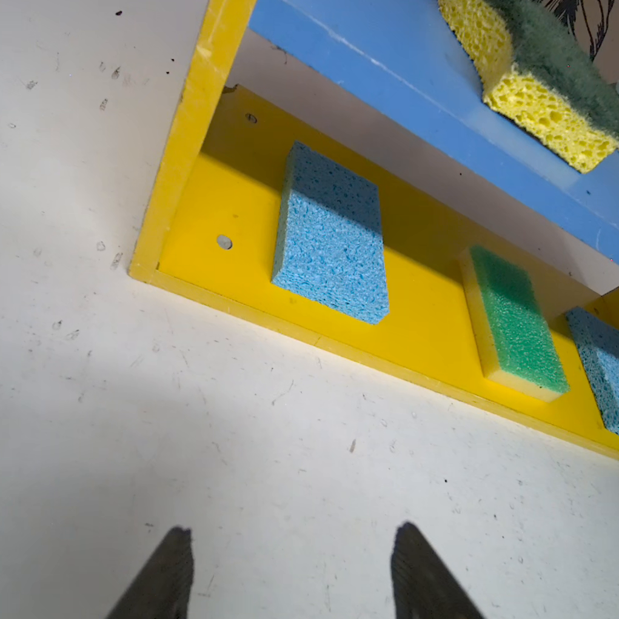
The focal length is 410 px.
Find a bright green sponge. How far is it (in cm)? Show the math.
Location: (521, 324)
Endpoints: (477, 244), (533, 397)
Span in the image = √((533 − 477)² + (397 − 244)²) = 163 px
Real span ≈ 12.3 cm
Depth = focal length × real span / span in the image = 410 × 12.3 / 163 = 30.9 cm
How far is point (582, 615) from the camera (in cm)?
24.8
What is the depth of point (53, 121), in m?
0.24
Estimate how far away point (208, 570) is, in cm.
16.5
